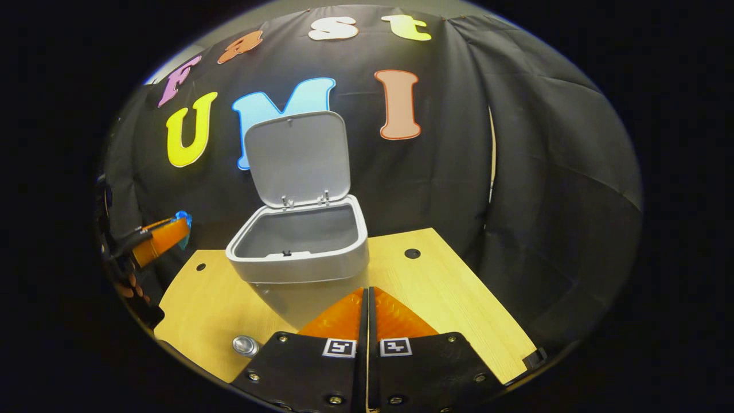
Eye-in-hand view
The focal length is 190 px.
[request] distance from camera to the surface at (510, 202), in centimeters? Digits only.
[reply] 46.3
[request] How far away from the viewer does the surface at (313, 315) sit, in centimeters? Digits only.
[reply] 24.7
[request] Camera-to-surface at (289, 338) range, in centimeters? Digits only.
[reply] 6.0
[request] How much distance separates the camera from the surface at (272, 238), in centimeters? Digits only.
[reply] 34.2
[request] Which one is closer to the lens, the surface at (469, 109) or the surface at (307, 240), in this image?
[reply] surface at (307, 240)
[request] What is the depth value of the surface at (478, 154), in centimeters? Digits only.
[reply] 52.6
